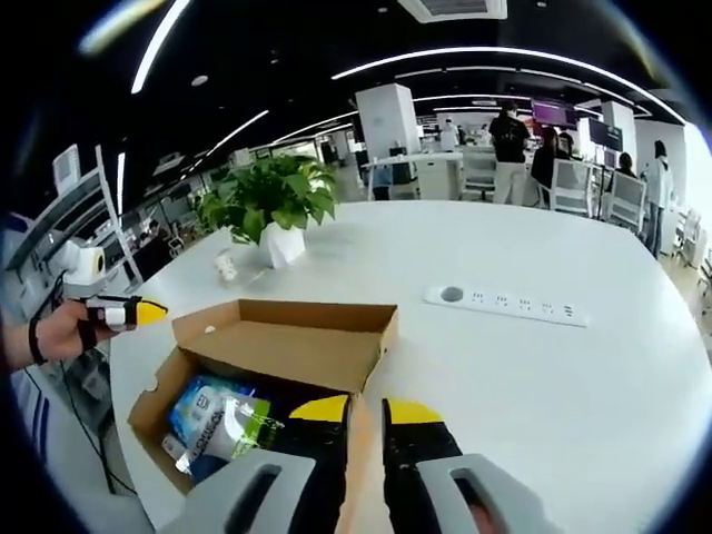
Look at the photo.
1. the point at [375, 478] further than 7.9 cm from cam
Yep
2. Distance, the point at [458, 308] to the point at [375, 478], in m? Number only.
0.272
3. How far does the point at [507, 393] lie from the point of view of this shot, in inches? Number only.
8.5
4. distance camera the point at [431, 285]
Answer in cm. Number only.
41.6
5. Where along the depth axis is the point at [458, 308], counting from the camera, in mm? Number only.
351
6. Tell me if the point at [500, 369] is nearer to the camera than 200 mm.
Nope
